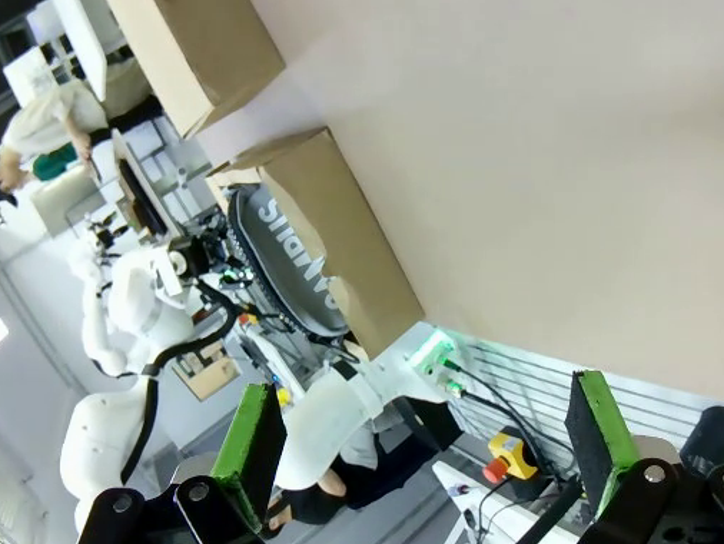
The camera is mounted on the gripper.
The range from the camera to the box seen at 352,251 is 1.7 feet.
From where the picture was taken, the spot at pixel 3,265 is about 16.4 feet away.
Looking through the camera, the spot at pixel 13,262 is about 16.6 feet away.
Of the spot at pixel 415,467 and the spot at pixel 43,302, the more remote from the camera is the spot at pixel 43,302.
As far as I can tell, the spot at pixel 591,209 is 1.0 feet from the camera.
The distance from the camera to the spot at pixel 47,314 is 17.1 feet.
The vector from the spot at pixel 15,288 to the box seen at 352,251 has a length of 19.8 feet.
